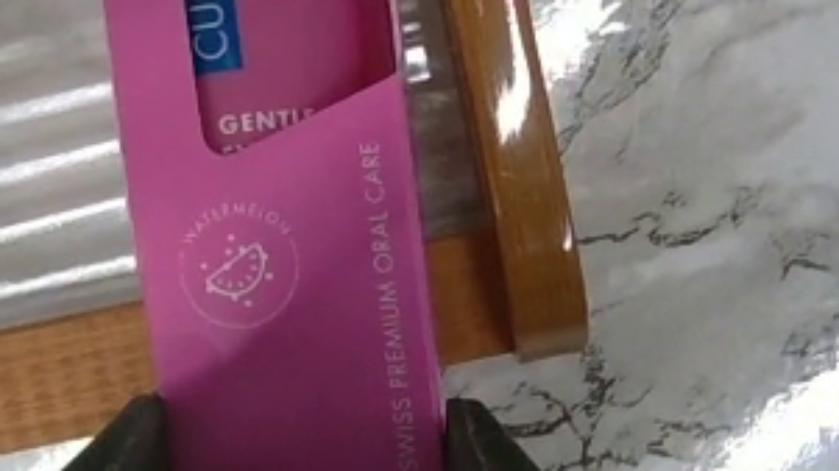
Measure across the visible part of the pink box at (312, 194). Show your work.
Real span ≈ 3.6 cm
Endpoints: (132, 216), (415, 182)
Span in the image = √((415 - 132)² + (216 - 182)²) = 285 px
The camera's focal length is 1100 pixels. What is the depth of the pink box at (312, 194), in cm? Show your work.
Depth = focal length · real span / span in the image = 1100 · 3.6 / 285 = 13.9 cm
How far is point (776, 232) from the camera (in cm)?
18.9
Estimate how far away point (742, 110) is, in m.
0.19
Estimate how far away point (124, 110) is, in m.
0.14
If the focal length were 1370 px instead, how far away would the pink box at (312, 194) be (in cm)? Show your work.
Depth = focal length · real span / span in the image = 1370 · 3.6 / 285 = 17.3 cm
